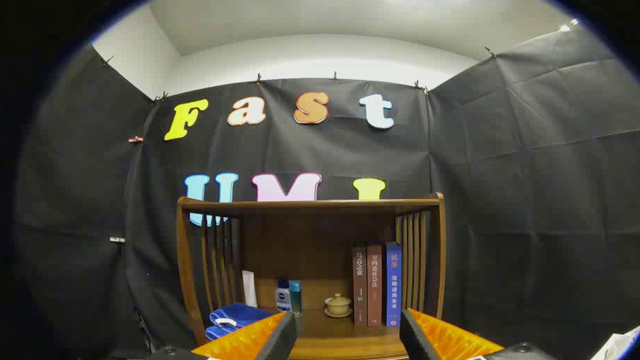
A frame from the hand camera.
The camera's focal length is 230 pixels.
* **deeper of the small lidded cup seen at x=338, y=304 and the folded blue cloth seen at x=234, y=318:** the small lidded cup
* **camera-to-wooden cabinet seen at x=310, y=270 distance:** 69.3 cm
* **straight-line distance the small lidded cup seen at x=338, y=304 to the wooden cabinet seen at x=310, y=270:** 16.6 cm
